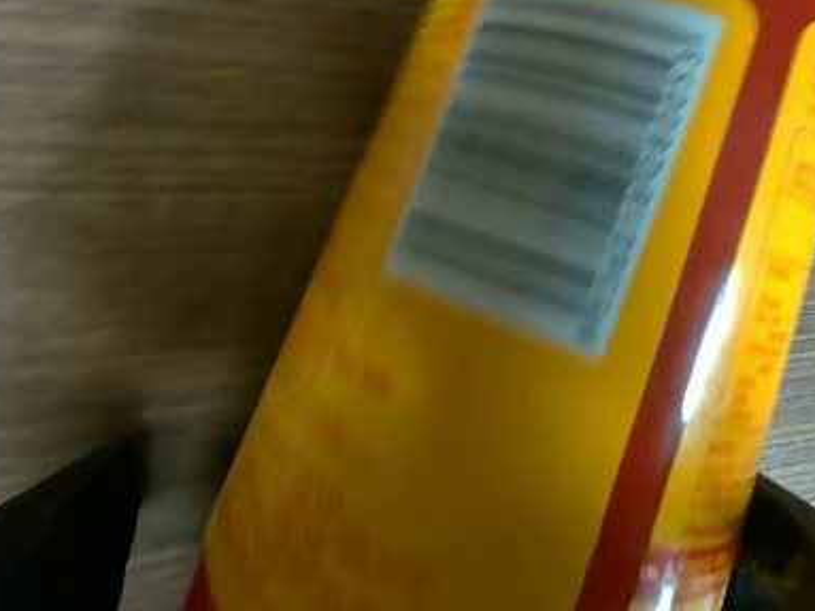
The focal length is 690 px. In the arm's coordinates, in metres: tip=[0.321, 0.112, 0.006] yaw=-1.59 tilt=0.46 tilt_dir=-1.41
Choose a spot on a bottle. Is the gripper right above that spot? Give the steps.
Bottle: pixel (496, 460)
Spot straight below the gripper: (356, 405)
Gap right in the picture ≈ -0.002 m
Gap up in the picture ≈ 0.022 m, after correcting for the viewing angle (in raw pixels, the point is below the landing spot)
Picture right, in the arm's axes = (cos(yaw), sin(yaw)) = (cos(-1.59), sin(-1.59)) = (-0.019, -1.000)
Picture up, in the arm's axes = (-sin(yaw), cos(yaw)) = (1.000, -0.019)
Move = gap right × picture right + gap up × picture up = -0.002 × (-0.019, -1.000) + 0.022 × (1.000, -0.019) = (0.022, 0.002) m
Target = tip + move = (0.321, 0.112) + (0.022, 0.002) = (0.343, 0.114) m
Distance to move = √(0.022² + 0.002²) = 0.022 m
Lined up (within 0.02 m)? 0.022 ≥ 0.02, so no
